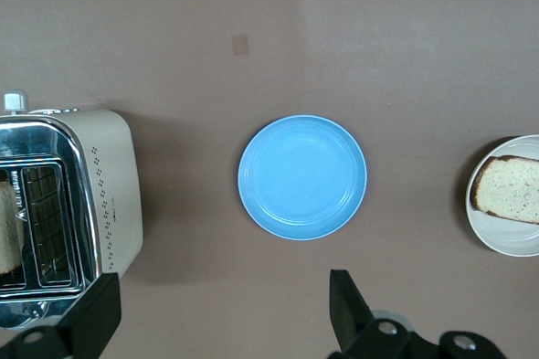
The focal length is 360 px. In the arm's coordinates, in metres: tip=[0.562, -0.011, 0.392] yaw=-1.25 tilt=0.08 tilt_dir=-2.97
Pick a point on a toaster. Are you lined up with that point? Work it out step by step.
Toaster: pixel (67, 160)
Spot straight below the gripper: (246, 141)
Gap right in the image ≈ -0.190 m
Gap up in the image ≈ 0.012 m (measured parallel to the ground, though from here the point appears below the landing spot)
Image right, in the arm's axes = (cos(yaw), sin(yaw)) = (cos(-1.25), sin(-1.25)) = (0.315, -0.949)
Image up, in the arm's axes = (-sin(yaw), cos(yaw)) = (0.949, 0.315)
Move = gap right * image right + gap up * image up = -0.190 * (0.315, -0.949) + 0.012 * (0.949, 0.315) = (-0.048, 0.184) m
Goal = tip + move = (0.562, -0.011) + (-0.048, 0.184) = (0.514, 0.173) m
Distance to move = sqrt((-0.048)^2 + 0.184^2) = 0.190 m
Lined up (within 0.02 m)? 0.190 >= 0.02, so no
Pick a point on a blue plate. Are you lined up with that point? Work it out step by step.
Blue plate: pixel (302, 167)
Spot straight below the gripper: (246, 141)
Gap right in the image ≈ 0.089 m
Gap up in the image ≈ -0.041 m
Image right, in the arm's axes = (cos(yaw), sin(yaw)) = (cos(-1.25), sin(-1.25)) = (0.315, -0.949)
Image up, in the arm's axes = (-sin(yaw), cos(yaw)) = (0.949, 0.315)
Move = gap right * image right + gap up * image up = 0.089 * (0.315, -0.949) + (-0.041) * (0.949, 0.315) = (-0.011, -0.097) m
Goal = tip + move = (0.562, -0.011) + (-0.011, -0.097) = (0.551, -0.108) m
Distance to move = sqrt((-0.011)^2 + (-0.097)^2) = 0.098 m
Lined up (within 0.02 m)? 0.098 >= 0.02, so no
